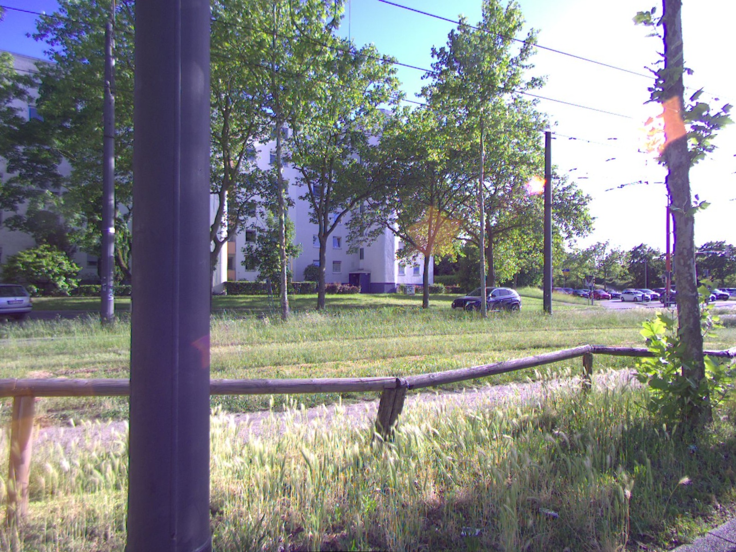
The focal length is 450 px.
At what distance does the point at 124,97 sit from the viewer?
1.77 meters

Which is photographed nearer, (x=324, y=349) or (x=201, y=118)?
(x=201, y=118)

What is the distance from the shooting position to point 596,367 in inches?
314

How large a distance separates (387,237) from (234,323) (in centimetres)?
4144

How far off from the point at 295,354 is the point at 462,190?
81.7 feet

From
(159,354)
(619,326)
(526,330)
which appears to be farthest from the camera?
(619,326)

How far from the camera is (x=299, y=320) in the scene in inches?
498

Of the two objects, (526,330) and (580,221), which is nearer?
(526,330)

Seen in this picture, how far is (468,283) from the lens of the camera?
5031cm

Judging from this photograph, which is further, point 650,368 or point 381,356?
point 381,356

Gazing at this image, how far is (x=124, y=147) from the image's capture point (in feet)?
5.77

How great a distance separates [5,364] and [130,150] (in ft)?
22.2

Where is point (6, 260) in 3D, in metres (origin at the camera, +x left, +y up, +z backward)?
(25.55, 1.04, -30.97)

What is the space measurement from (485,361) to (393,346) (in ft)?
8.44

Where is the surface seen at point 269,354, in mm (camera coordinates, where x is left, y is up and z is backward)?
(1817, -1391, -8241)

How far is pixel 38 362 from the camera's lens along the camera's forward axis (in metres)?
7.21

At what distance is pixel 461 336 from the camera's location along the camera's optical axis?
1101cm

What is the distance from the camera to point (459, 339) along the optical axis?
34.2ft

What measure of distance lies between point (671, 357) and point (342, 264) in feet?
162

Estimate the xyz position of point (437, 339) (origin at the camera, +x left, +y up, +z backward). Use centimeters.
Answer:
(-156, -138, -1027)

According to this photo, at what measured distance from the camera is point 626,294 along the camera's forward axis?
210 ft

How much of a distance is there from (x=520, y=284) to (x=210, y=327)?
203 feet

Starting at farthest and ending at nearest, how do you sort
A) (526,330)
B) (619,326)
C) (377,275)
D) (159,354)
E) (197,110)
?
1. (377,275)
2. (619,326)
3. (526,330)
4. (159,354)
5. (197,110)
